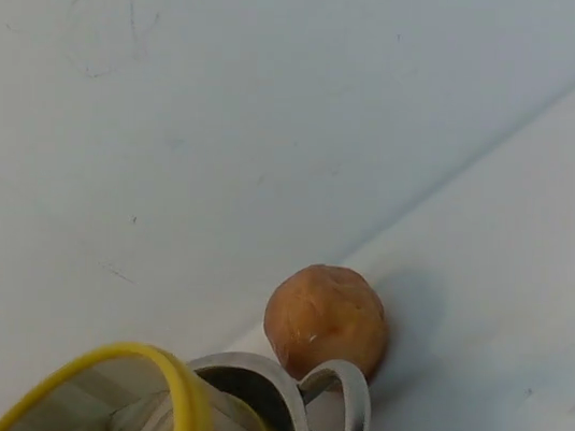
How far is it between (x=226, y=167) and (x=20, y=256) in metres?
0.155

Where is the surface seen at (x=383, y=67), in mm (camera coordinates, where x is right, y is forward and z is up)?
(57, 587, 89)

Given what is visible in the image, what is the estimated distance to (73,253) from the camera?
653 mm

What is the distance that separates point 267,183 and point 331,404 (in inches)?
9.95

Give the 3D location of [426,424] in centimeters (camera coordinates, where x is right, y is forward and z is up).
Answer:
(6.7, 46.6, -10.1)

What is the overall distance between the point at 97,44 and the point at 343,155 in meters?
0.164

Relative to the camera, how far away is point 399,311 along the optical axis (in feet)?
1.819

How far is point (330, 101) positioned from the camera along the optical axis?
598mm

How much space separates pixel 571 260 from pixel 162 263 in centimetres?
28.9

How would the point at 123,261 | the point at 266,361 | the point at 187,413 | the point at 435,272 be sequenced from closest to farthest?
1. the point at 187,413
2. the point at 266,361
3. the point at 435,272
4. the point at 123,261

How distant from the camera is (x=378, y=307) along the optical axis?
523mm

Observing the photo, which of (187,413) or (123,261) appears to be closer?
(187,413)

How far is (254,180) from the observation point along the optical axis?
0.626m

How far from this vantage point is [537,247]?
501 mm

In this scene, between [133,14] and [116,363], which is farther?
[133,14]

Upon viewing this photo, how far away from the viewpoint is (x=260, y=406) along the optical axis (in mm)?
438

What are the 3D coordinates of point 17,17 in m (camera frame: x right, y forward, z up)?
(-0.155, 0.570, 0.114)

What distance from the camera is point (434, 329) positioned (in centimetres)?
51.7

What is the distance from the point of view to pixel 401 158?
618mm

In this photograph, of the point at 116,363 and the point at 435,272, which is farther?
the point at 435,272

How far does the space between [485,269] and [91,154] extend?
0.841ft

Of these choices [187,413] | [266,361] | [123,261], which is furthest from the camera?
[123,261]

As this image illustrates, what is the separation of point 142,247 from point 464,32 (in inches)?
9.85
